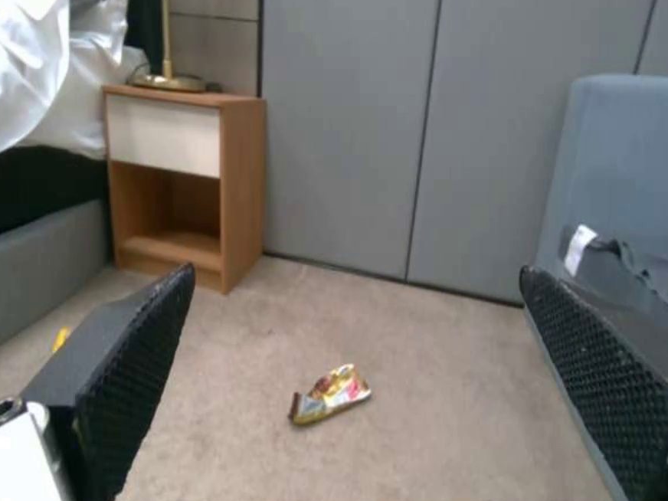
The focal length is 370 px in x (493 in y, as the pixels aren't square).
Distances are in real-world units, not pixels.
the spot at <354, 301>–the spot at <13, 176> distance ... 34.7 inches
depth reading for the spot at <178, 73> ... 49.7 inches
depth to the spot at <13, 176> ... 32.5 inches
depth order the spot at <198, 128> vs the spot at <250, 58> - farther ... The spot at <250, 58>
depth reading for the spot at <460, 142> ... 44.3 inches
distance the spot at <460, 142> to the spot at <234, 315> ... 29.9 inches
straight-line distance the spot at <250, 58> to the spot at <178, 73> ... 10.4 inches
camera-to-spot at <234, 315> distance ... 39.3 inches
